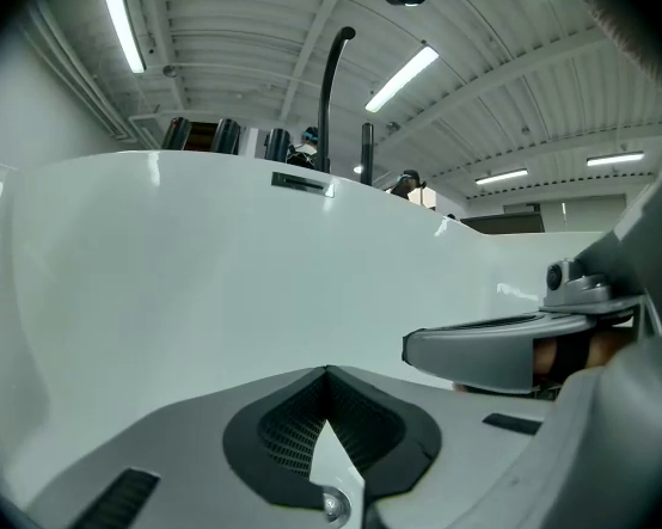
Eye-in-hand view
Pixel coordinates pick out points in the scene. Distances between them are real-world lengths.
How long would a straight line from the point at (310, 174) to the point at (384, 128) be? It's about 3361 mm.
Which of the two, the point at (452, 234) or the point at (214, 337), is further from the camera? I'd go with the point at (452, 234).
Which sits in front relative to the camera, the point at (310, 174) or the point at (171, 295)? The point at (171, 295) is nearer.
Does the point at (384, 128) appear closer to the camera than the point at (459, 244) in this picture? Return a boolean. False
Q: distance between the point at (171, 295) and the point at (452, 234)? Roughly 618 mm.
does the point at (436, 271) exceed 200 mm in distance from the camera
Return a boolean. True
How much is the distance from the point at (436, 271) to the point at (459, 244)? Close to 147 mm.
